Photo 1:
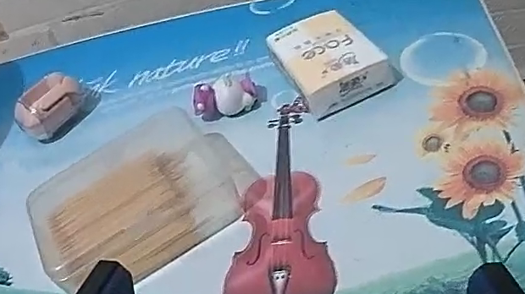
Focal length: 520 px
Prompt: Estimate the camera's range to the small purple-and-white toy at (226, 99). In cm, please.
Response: 27.5 cm, roughly.

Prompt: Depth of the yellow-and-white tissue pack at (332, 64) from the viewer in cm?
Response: Roughly 26.3 cm.

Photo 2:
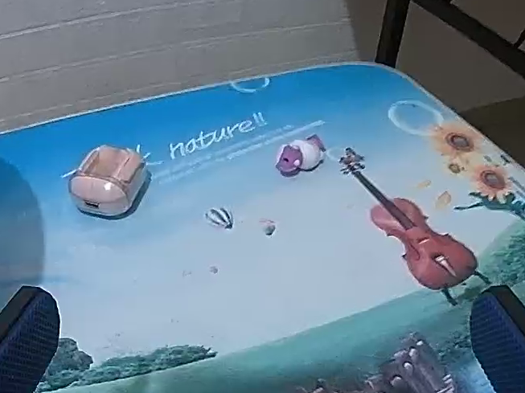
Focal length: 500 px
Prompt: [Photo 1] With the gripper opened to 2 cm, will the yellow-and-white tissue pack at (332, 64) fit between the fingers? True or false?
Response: false

